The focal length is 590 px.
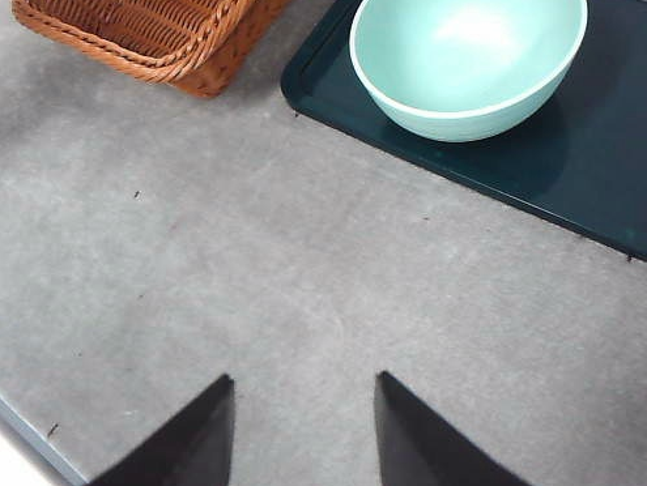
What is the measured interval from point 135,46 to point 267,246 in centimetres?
21.5

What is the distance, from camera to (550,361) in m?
0.290

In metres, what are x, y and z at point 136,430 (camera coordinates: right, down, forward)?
(-0.106, 0.106, 0.329)

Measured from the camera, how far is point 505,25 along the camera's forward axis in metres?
0.363

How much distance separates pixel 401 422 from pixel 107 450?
281 mm

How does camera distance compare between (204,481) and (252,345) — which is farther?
(252,345)

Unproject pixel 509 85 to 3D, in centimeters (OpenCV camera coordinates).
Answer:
(11.0, -9.3, 35.6)

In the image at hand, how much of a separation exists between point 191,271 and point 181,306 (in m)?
0.023

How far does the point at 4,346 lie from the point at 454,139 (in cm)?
30.9

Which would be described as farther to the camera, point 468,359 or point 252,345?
point 252,345

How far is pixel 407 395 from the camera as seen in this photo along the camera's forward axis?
109mm

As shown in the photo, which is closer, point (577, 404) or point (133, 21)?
point (577, 404)

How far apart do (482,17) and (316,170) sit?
13.7cm

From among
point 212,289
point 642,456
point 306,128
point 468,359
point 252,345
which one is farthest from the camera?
point 306,128

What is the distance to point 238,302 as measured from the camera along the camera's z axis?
1.136 ft

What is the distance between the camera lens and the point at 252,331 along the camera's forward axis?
0.336 meters

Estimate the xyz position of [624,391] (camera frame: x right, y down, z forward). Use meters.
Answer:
(0.138, 0.068, 0.276)

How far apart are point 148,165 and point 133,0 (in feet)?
0.529

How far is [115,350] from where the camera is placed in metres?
0.354

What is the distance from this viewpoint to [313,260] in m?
0.346

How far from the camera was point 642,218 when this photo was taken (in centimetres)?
30.5

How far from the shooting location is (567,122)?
0.341m

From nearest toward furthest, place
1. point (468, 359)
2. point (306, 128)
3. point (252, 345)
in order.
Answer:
point (468, 359) → point (252, 345) → point (306, 128)
